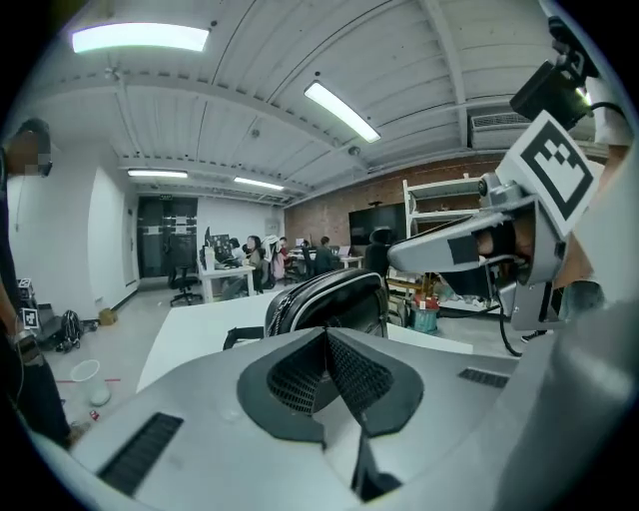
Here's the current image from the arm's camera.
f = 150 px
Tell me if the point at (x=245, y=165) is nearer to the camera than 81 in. No.
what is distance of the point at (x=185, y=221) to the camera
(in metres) 3.155 m.
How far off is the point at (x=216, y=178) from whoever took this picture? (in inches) 120.5 in.
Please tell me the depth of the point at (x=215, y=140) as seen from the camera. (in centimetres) 185.4 cm.
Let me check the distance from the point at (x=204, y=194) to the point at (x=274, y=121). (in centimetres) 307.9 cm.
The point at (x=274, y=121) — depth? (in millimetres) 1531 mm.
